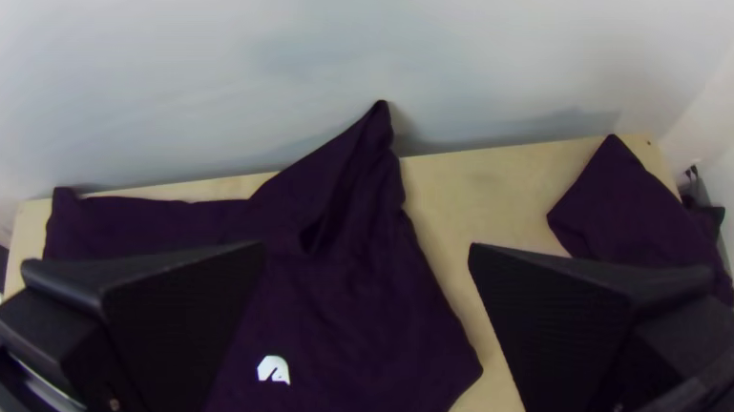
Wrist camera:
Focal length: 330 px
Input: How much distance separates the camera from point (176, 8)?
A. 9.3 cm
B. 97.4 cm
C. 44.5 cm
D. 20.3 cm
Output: D.
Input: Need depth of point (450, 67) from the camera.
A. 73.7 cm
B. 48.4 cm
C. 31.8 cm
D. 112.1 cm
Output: C.
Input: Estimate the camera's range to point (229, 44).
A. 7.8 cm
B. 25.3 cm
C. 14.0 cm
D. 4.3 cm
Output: B.
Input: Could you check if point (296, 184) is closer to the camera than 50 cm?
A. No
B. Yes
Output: B.
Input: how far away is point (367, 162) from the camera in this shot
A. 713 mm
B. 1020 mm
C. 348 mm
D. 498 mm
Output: C.
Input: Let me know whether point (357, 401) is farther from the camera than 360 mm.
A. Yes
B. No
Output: B.
